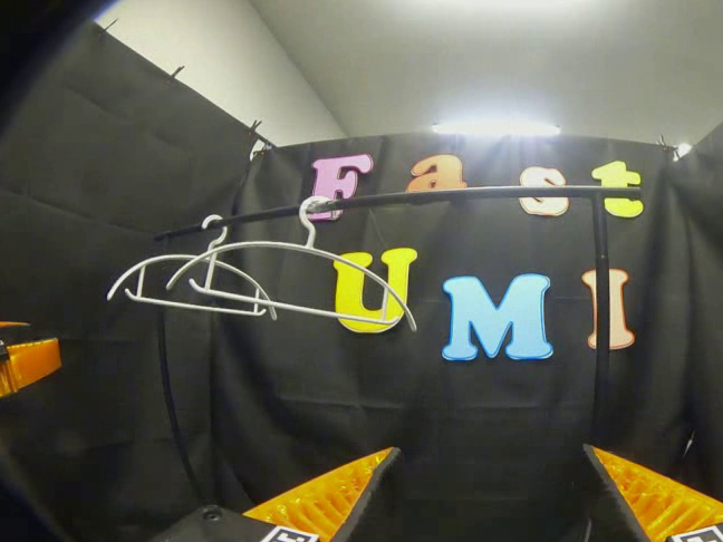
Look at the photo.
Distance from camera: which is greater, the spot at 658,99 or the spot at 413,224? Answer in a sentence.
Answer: I'd go with the spot at 658,99.
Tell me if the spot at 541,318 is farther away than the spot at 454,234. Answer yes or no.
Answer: no
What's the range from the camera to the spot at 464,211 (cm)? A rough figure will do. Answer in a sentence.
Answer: It's about 118 cm away.
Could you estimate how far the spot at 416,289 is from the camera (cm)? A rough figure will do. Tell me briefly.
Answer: 114 cm from the camera.
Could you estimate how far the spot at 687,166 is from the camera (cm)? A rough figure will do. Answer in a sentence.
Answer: It's about 78 cm away.
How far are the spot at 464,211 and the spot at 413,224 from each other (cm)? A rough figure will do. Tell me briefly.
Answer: Best guess: 19 cm.
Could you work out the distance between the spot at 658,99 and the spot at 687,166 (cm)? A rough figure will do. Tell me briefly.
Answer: approx 156 cm
